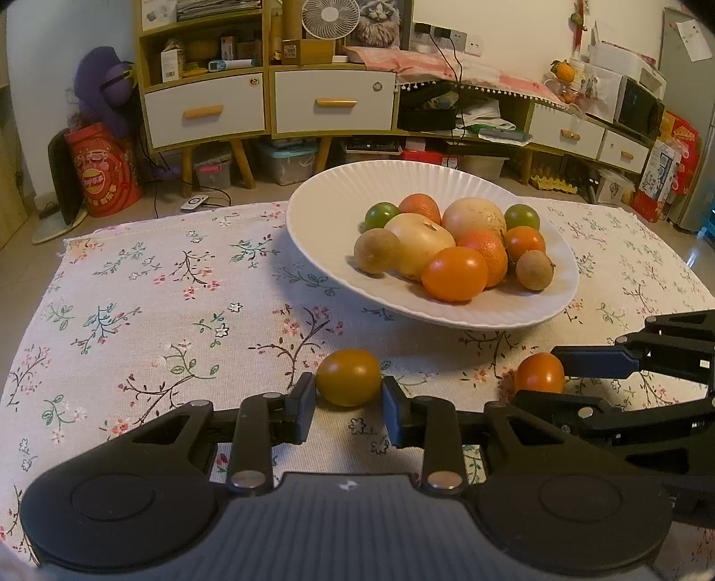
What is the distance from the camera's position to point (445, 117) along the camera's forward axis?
3.002 ft

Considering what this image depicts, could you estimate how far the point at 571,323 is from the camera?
0.666ft

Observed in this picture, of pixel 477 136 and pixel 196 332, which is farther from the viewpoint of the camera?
pixel 477 136

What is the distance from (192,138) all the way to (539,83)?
50.32 inches

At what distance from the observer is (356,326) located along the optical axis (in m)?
0.197

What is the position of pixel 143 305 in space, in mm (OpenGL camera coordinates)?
(-139, 1, -197)

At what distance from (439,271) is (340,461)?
0.357ft

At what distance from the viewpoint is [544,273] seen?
0.177 meters

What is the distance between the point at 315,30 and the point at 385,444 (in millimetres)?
1123

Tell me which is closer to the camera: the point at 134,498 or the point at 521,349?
the point at 134,498

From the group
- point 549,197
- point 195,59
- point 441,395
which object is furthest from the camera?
point 549,197

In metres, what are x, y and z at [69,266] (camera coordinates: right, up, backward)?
(-0.255, 0.037, -0.225)

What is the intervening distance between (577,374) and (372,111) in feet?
3.190

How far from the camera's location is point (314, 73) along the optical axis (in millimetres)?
778

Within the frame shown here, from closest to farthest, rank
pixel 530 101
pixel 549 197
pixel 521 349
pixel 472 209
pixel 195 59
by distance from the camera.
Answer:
pixel 521 349
pixel 472 209
pixel 195 59
pixel 530 101
pixel 549 197

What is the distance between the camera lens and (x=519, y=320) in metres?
0.154

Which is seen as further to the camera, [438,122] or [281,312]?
[438,122]

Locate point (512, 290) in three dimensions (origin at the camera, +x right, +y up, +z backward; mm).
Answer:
(108, 10, -198)

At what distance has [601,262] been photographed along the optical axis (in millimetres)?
265

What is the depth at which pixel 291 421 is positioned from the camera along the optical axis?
0.336ft

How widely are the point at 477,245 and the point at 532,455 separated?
0.508 ft

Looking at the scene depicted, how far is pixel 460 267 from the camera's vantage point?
6.82 inches

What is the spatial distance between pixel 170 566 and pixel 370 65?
1.064 meters
